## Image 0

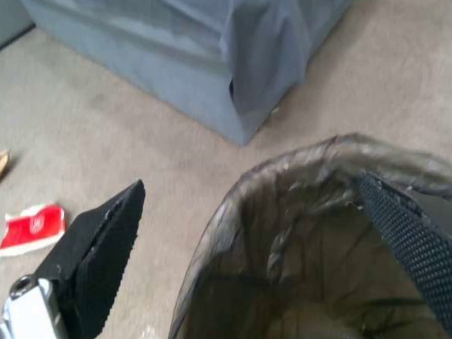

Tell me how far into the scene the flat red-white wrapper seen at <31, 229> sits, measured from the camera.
approximately 54.5 cm
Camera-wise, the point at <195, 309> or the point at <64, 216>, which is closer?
the point at <195, 309>
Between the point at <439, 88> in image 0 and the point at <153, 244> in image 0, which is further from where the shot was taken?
the point at <439, 88> in image 0
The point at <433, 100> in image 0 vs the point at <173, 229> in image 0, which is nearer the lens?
the point at <173, 229> in image 0
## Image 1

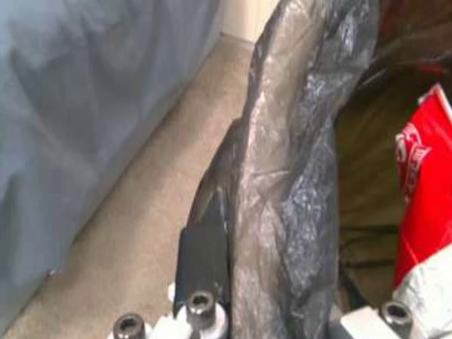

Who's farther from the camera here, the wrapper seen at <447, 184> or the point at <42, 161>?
the point at <42, 161>
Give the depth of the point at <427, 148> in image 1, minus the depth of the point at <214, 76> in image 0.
-32.9 cm
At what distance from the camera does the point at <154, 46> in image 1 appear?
approximately 54.9 cm
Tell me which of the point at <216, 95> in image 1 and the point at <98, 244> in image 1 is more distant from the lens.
the point at <216, 95> in image 1
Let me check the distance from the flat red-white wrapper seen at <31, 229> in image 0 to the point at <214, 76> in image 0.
approximately 46.8 cm
